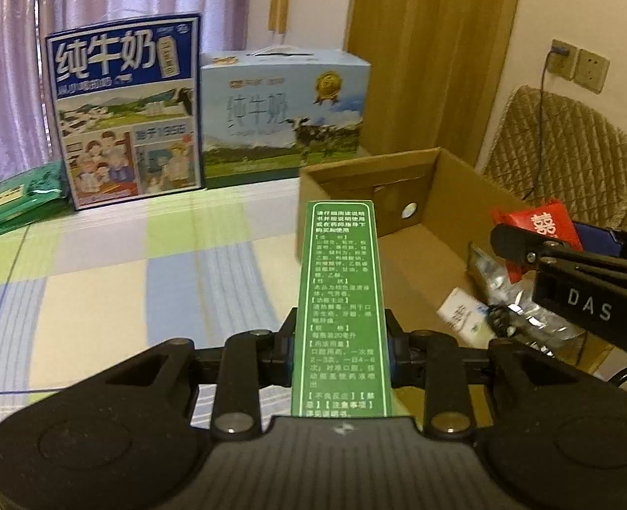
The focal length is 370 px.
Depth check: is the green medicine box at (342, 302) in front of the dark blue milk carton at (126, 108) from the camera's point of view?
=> Yes.
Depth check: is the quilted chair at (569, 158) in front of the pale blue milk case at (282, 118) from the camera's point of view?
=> No.
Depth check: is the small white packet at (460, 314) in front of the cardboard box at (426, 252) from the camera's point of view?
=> Yes.
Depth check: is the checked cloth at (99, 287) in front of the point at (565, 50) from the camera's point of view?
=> Yes.
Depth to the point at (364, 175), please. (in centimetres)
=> 43.4 cm or so.
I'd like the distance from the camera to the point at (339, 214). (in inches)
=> Approximately 6.2 in.
